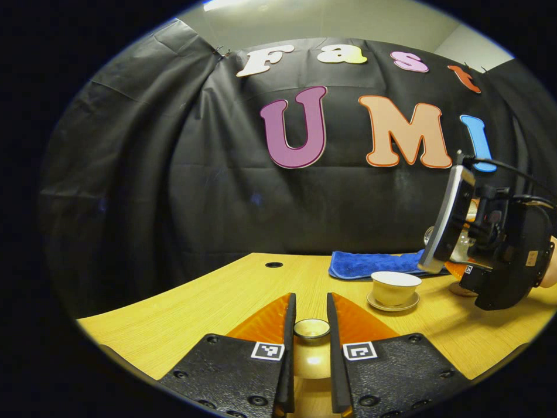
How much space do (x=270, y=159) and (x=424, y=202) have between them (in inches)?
22.46

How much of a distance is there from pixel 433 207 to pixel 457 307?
44.6 cm

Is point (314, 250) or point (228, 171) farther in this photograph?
point (228, 171)

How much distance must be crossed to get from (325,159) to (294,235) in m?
0.314

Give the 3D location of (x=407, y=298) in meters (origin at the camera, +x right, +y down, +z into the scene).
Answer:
(0.195, 0.163, 0.211)

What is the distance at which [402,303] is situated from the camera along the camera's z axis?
21.3cm

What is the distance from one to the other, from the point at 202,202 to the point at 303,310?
53.9cm

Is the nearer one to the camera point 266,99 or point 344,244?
point 344,244

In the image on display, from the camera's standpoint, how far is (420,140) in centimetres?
46.2

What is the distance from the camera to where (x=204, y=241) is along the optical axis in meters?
0.645

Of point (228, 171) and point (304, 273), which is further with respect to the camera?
point (228, 171)

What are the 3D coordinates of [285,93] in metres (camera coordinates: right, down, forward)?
(0.004, -0.531, 0.630)

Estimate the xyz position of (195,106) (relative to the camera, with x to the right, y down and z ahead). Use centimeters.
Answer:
(-38.2, -49.3, 64.0)

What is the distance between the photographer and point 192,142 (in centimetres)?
63.0

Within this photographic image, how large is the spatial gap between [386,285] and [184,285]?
393 mm

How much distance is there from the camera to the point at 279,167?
0.652 m

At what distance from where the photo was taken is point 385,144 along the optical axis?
500 millimetres

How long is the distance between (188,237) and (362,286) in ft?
1.903

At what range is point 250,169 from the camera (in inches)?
26.83

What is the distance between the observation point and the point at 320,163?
593mm

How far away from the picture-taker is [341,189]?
58.0 centimetres
